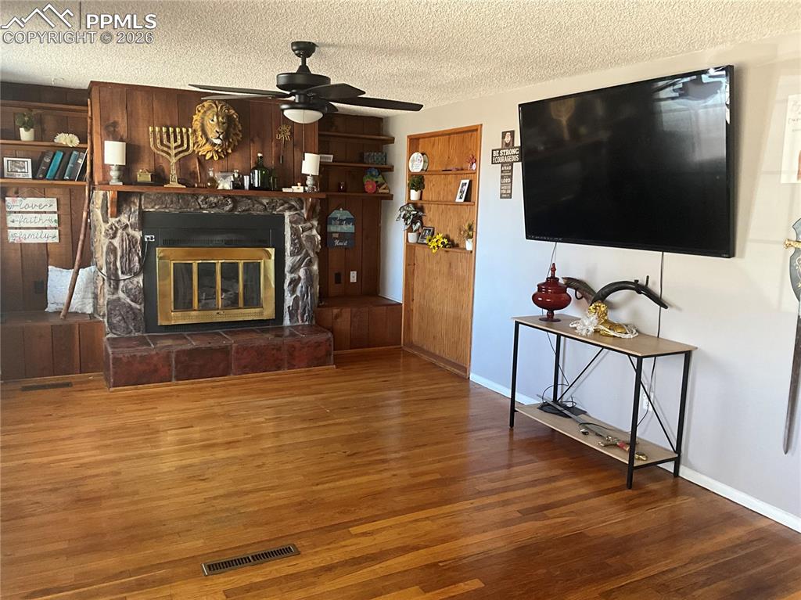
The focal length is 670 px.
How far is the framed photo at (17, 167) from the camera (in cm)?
558.6
